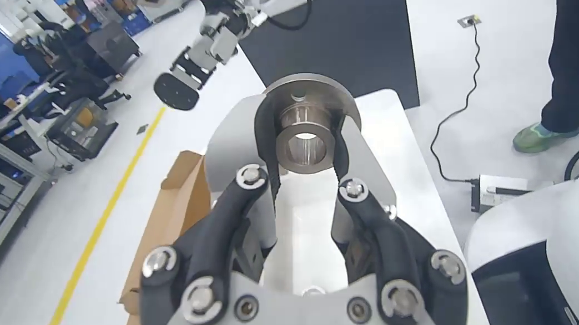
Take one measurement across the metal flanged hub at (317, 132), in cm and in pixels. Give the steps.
True span ≈ 4.7 cm
Edge pixels: (307, 73), (324, 169)
Span in the image = √((324 - 307)² + (169 - 73)²) = 97 px
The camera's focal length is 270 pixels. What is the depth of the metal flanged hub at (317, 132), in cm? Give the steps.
Depth = focal length · true span / span in the image = 270 · 4.7 / 97 = 13.1 cm
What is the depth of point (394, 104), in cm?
63.2
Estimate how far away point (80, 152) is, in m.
2.522
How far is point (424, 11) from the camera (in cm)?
212.0
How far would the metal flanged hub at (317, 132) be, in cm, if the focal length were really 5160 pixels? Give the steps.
Depth = focal length · true span / span in the image = 5160 · 4.7 / 97 = 250.0 cm
